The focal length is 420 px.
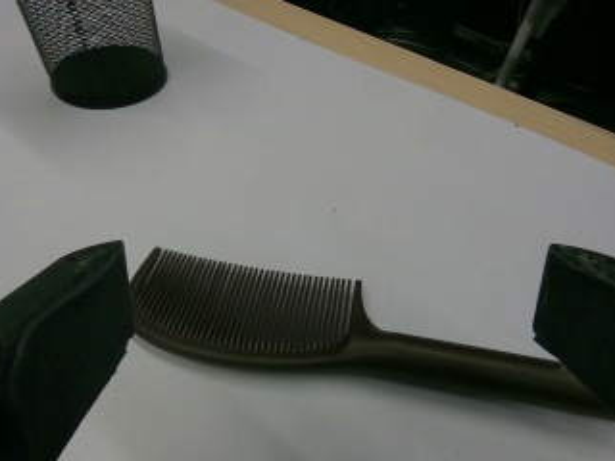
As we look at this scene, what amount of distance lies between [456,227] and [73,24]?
0.254 metres

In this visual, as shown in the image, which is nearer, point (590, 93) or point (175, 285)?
point (175, 285)

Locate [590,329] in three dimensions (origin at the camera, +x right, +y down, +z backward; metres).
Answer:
(0.053, 0.018, -0.079)

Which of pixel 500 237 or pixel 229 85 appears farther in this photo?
pixel 229 85

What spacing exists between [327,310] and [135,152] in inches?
6.32

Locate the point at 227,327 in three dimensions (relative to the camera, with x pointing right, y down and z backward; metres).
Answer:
(-0.034, 0.042, -0.179)

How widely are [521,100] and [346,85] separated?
6.56 inches

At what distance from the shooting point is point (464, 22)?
1.740m

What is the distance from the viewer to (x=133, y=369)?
0.169 metres

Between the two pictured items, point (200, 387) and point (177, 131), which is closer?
point (200, 387)

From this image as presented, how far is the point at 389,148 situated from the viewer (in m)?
0.280

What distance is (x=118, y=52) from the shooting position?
0.267 meters

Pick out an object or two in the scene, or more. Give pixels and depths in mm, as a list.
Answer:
- comb (256, 312): 185 mm

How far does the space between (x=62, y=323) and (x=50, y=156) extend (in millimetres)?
233

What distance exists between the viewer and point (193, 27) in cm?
38.1

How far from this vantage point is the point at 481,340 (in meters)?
0.190

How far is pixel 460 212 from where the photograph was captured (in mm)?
245

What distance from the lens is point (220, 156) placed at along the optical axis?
0.262 m
